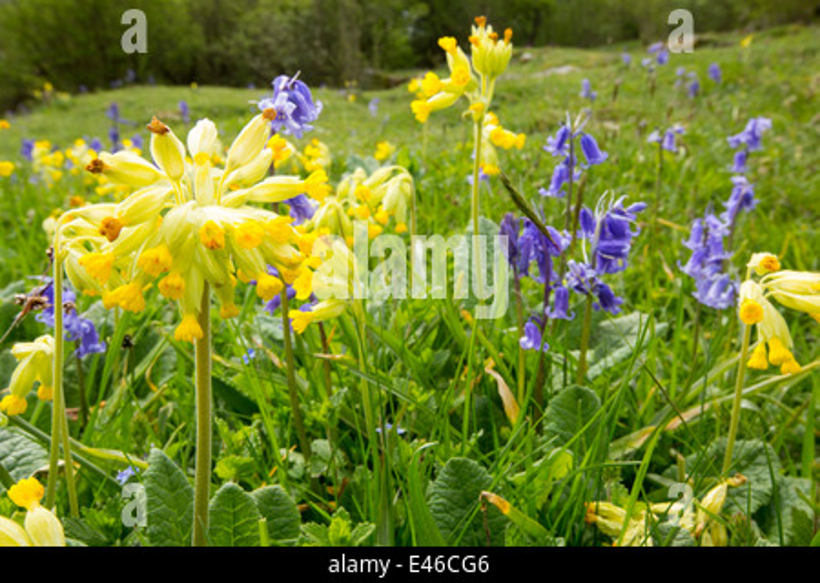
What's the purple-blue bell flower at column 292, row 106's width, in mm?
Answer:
25
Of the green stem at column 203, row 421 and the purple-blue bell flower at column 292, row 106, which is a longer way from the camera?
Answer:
purple-blue bell flower
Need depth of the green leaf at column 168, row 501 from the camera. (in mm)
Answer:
311
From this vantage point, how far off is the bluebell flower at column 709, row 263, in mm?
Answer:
487
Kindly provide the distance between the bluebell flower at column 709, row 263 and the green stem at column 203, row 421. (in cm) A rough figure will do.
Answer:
30
